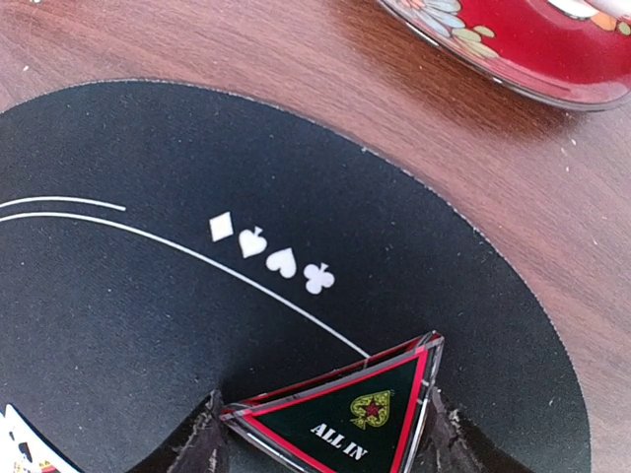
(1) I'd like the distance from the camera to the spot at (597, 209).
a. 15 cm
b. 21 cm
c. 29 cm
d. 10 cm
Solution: d
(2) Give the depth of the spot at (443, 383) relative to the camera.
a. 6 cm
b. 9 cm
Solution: b
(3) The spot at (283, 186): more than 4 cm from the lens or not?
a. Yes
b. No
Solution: a
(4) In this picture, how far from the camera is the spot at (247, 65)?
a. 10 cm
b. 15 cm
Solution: a
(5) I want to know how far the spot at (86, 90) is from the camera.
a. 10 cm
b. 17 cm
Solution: a
